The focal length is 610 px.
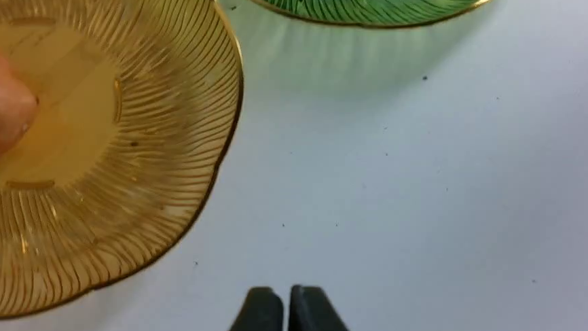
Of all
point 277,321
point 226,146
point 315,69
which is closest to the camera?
point 277,321

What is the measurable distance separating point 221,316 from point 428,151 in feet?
0.50

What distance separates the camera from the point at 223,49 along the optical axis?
32.5cm

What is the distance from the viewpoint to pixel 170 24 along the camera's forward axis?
34.2 cm

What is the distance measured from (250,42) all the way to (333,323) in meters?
0.29

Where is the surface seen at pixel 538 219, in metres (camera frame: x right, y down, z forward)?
(0.139, 0.031, 0.356)

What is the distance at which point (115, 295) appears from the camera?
339mm

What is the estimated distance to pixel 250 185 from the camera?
0.35m

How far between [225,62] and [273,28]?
0.176ft

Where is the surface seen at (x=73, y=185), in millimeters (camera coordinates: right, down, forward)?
(-124, 12, 343)

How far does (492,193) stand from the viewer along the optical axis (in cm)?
35.7

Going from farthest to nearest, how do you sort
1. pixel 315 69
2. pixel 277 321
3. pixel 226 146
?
1. pixel 315 69
2. pixel 226 146
3. pixel 277 321

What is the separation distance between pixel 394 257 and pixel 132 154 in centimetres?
16.0

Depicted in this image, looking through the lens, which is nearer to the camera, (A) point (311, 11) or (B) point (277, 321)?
(B) point (277, 321)

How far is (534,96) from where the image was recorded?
366 mm

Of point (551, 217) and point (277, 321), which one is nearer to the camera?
point (277, 321)

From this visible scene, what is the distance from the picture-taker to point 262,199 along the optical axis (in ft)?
1.15

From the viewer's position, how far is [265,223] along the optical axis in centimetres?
34.9

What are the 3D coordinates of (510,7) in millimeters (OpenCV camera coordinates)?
(128, -94, 373)

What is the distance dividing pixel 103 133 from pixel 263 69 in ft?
0.33

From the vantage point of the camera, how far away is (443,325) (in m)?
0.34

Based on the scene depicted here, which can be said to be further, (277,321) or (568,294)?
(568,294)

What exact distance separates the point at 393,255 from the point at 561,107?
13.2 cm
